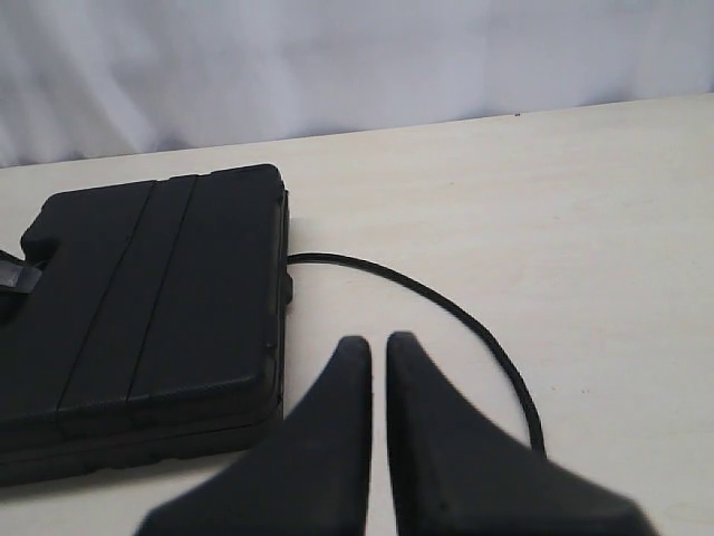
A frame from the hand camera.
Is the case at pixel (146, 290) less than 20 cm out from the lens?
no
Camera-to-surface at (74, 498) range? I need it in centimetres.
The photo places the surface at (74, 498) at a depth of 32.0 cm.
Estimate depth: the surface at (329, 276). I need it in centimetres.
From the viewpoint of this photo, the surface at (329, 276) is 46.4 cm away.
